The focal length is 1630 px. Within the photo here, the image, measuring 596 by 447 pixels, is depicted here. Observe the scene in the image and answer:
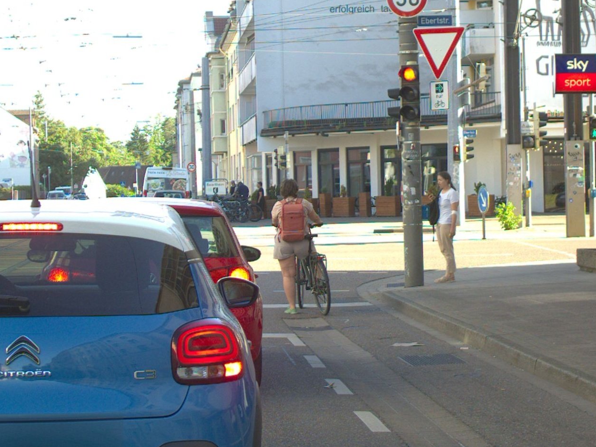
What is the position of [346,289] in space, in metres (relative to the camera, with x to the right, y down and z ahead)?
(0.72, 0.97, 24.25)

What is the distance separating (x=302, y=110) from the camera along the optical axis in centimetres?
7387

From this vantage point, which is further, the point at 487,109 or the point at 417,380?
the point at 487,109

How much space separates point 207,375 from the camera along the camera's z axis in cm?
578

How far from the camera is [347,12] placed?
74.0 metres

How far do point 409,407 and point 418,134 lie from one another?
58.1 m

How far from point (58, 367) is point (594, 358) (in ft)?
27.5

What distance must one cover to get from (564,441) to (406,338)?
7.08 metres

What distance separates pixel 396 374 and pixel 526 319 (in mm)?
3503

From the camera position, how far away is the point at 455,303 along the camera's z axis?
19.5 meters

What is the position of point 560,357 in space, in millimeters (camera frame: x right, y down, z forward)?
(2144, 1083, 13393)

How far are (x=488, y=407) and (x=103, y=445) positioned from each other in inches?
248

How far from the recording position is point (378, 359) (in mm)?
15155

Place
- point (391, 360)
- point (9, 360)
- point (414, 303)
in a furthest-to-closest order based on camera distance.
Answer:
point (414, 303)
point (391, 360)
point (9, 360)

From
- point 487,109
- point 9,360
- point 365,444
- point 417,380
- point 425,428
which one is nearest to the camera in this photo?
point 9,360

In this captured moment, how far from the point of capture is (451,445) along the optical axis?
396 inches

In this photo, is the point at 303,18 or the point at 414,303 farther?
the point at 303,18

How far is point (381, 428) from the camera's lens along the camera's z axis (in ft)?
34.9

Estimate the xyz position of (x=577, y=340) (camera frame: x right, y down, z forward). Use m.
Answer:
(2.49, 1.04, 14.64)

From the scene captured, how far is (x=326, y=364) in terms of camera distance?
48.0 feet

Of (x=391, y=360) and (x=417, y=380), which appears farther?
(x=391, y=360)

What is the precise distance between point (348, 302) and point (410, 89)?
175 ft

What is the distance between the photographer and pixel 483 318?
17.1 meters
